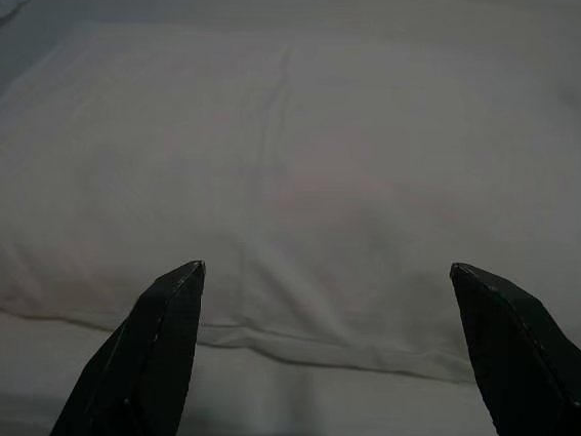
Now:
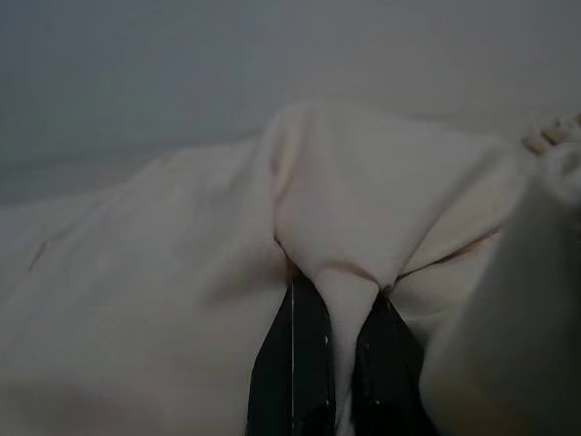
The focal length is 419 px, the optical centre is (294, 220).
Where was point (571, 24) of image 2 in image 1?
out of view
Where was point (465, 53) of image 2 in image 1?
out of view
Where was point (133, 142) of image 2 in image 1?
out of view
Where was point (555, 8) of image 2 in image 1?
out of view
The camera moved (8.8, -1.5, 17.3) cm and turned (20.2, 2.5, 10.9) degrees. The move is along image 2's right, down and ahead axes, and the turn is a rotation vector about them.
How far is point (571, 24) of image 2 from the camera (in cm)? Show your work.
Match in image 1: out of view, so can't triangulate
Depth by eye ≈ 77.0 cm
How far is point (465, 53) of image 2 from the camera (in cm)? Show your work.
Match in image 1: out of view, so can't triangulate
Depth by eye ≈ 78.1 cm
